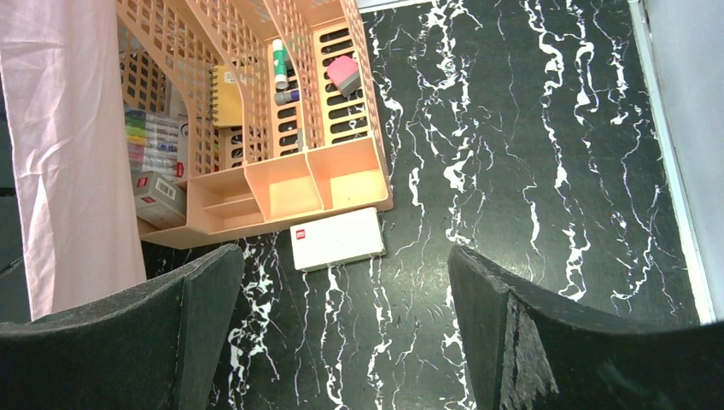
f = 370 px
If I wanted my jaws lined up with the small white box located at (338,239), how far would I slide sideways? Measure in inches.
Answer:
Left by 0.8in.
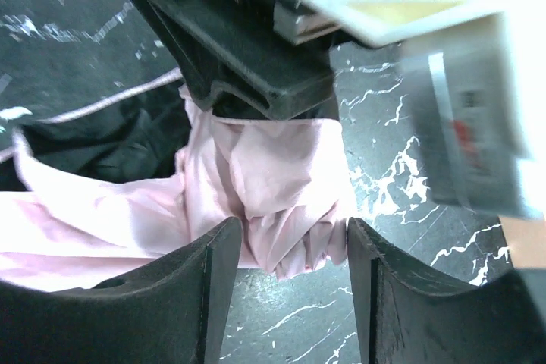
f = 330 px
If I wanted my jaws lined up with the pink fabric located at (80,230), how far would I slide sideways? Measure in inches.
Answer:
Left by 3.6in.
